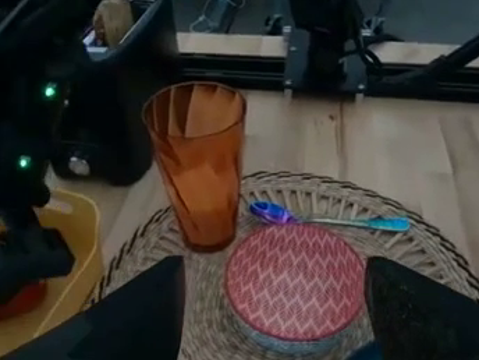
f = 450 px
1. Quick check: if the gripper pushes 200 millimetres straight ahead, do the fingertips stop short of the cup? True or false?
True
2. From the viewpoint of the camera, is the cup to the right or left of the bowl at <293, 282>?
Left
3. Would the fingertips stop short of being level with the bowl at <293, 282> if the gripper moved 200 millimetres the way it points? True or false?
True
